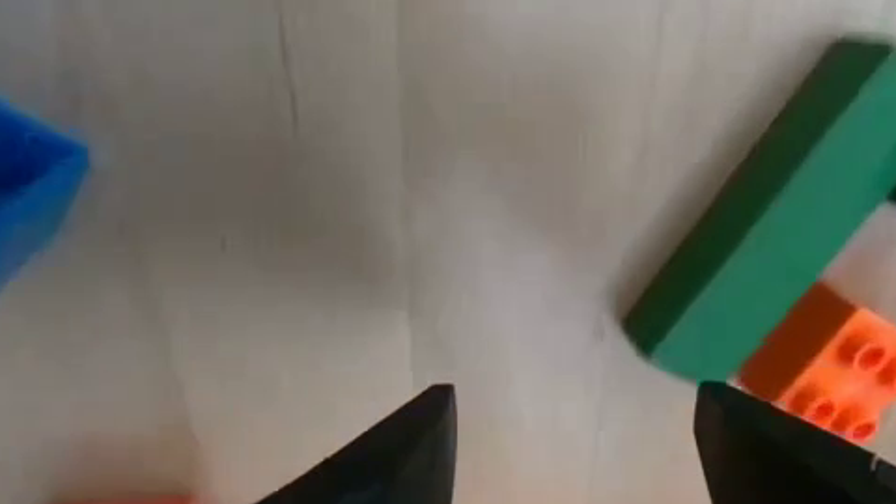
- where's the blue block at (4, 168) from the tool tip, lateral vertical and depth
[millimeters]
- Left 81 mm, up 46 mm and back 10 mm.
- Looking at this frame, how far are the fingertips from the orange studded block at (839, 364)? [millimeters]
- 69 mm.
